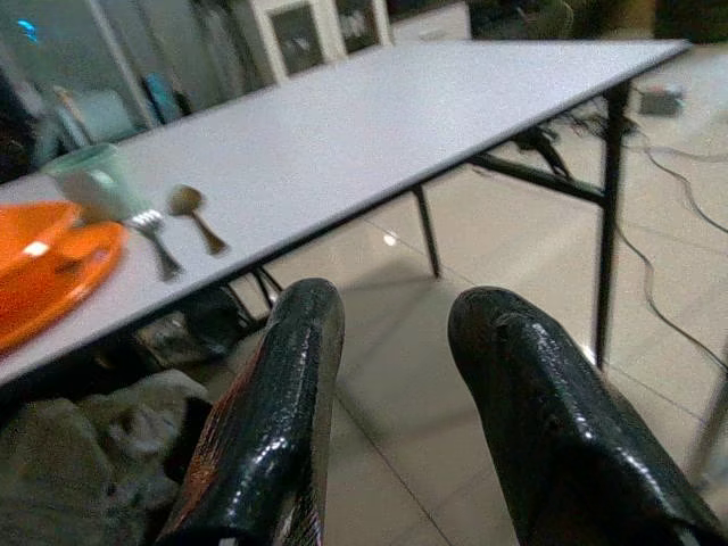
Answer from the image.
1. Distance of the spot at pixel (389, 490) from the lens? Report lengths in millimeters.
949 mm.
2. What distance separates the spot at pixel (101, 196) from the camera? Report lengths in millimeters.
500 mm.
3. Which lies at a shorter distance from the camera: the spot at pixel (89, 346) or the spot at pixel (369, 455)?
The spot at pixel (89, 346).
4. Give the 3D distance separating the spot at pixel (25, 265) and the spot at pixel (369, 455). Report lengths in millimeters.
824 mm.
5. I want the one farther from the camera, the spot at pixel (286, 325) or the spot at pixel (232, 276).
The spot at pixel (232, 276).
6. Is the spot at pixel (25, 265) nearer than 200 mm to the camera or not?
Nope.
